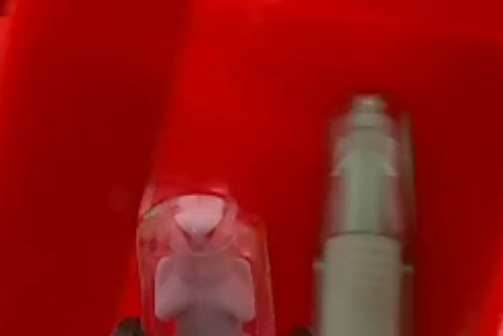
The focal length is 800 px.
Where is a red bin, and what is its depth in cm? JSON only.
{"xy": [446, 29], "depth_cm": 19.2}
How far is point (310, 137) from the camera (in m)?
0.215
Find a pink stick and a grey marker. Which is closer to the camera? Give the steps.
Pink stick: pixel (200, 312), depth ≈ 13.3 cm
Grey marker: pixel (363, 253), depth ≈ 20.2 cm
Compare the depths: 13.3 < 20.2
Closer to the camera: pink stick
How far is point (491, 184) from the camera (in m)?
0.198
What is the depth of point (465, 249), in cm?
20.1
